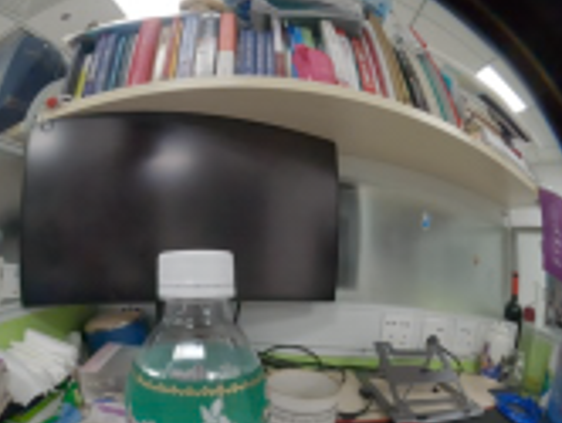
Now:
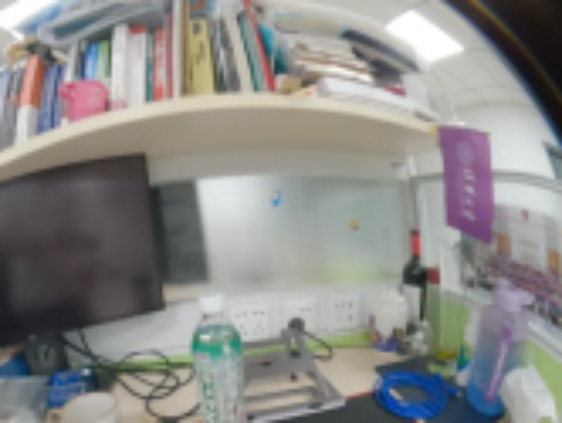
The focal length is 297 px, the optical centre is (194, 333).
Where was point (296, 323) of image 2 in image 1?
[432, 339]
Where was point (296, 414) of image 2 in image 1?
[454, 417]
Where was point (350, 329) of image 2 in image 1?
[464, 355]
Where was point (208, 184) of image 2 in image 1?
[368, 192]
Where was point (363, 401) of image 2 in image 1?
[493, 412]
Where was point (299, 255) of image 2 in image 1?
[437, 277]
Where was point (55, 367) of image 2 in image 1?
hidden
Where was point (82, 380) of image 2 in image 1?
hidden
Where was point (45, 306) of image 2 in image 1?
hidden
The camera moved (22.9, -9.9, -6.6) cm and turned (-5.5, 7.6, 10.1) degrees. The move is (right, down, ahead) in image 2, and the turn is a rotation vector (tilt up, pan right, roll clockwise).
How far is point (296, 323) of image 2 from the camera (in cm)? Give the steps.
Match in image 1: (432, 339)
Lens distortion: too large to triangulate
Depth ≈ 62.2 cm
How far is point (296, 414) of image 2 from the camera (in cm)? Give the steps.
Match in image 1: (454, 417)
Lens distortion: too large to triangulate
Depth ≈ 44.6 cm
